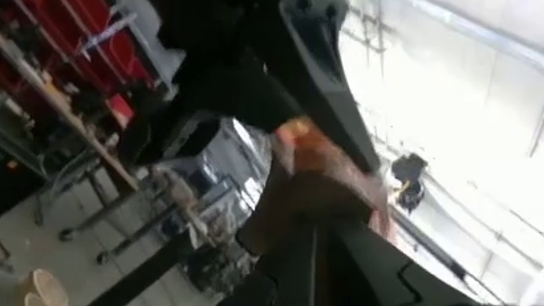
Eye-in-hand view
<question>Report the depth value at point <445, 168>. Roughly is fine.</question>
<answer>4.0 m</answer>
<question>how far away is point <65, 211> from the camera in this shot
Roughly is fine.</question>
<answer>3.7 m</answer>
<question>I want to know how far point <67, 288> is from point <215, 101>. Roughly is fine.</question>
<answer>3.2 m</answer>
<question>Camera distance of point <515, 48>? Roughly is fine.</question>
<answer>2.6 m</answer>
<question>Estimate the distance between the camera and point <86, 31>. Roughly is fine.</question>
<answer>3.8 m</answer>
<question>Tell me the distance from the camera to point <215, 101>. Roughly is fine.</question>
<answer>0.2 m</answer>
